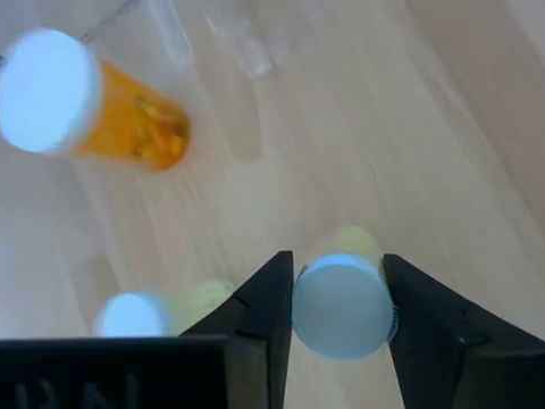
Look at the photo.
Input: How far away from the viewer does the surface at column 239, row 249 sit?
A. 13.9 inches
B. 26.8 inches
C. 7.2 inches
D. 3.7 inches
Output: C.
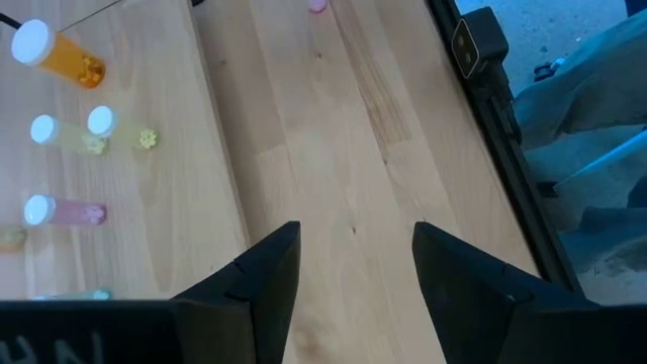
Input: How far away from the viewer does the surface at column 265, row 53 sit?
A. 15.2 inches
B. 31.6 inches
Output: A.
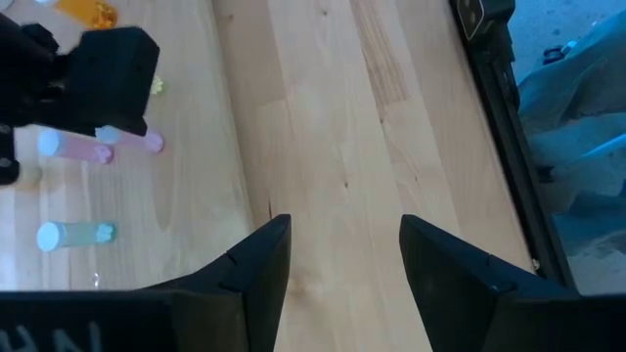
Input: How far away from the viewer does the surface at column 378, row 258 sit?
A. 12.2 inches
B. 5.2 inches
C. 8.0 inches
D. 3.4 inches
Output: A.
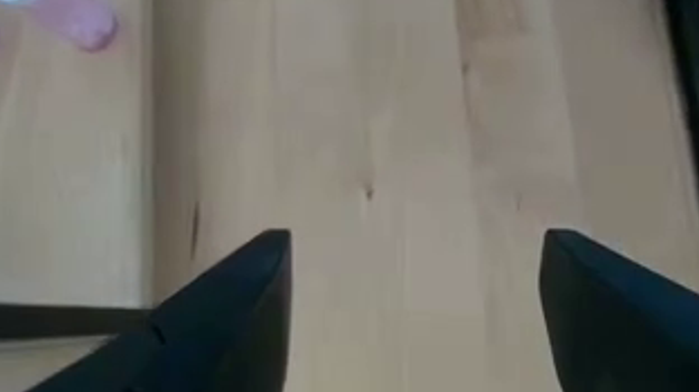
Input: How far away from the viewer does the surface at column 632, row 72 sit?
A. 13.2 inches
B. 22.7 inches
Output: A.
